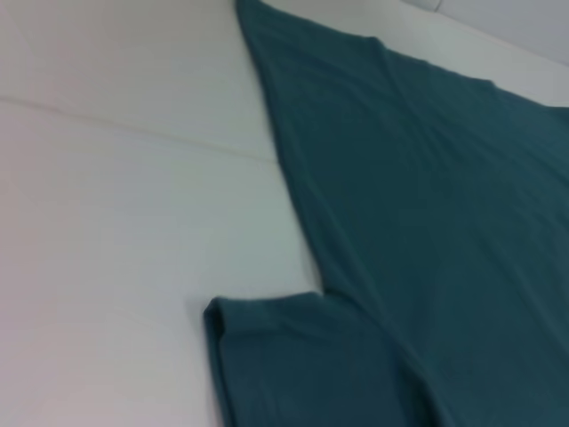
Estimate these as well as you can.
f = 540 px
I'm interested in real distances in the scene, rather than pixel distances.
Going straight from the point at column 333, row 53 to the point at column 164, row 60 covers 224 mm.
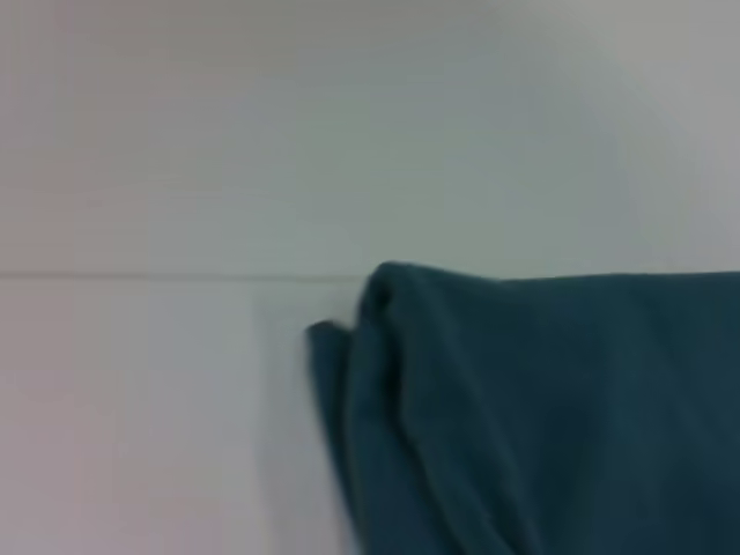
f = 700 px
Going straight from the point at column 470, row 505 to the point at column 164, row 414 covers 114 mm.
